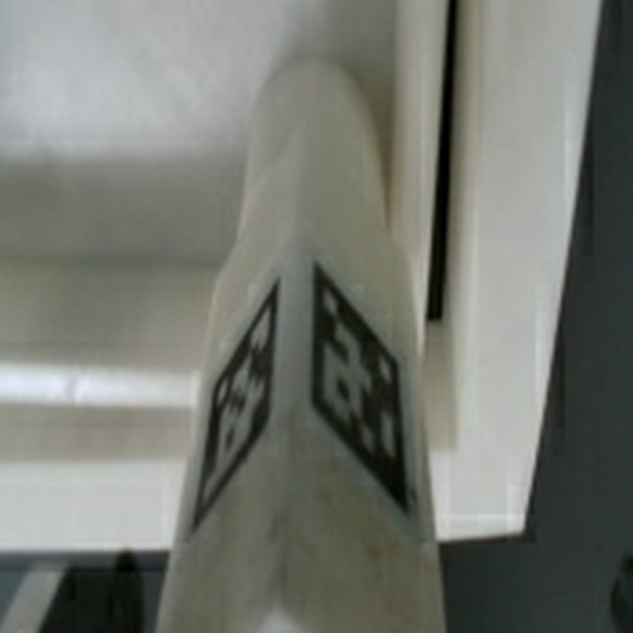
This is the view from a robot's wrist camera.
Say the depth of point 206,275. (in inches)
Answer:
Around 6.2 in
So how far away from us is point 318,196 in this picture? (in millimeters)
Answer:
Around 110 mm
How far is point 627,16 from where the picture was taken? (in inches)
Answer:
Around 5.2 in
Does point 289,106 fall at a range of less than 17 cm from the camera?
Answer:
Yes
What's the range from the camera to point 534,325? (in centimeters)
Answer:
Around 12.9 cm
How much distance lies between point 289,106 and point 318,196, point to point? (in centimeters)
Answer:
Around 2.5 cm
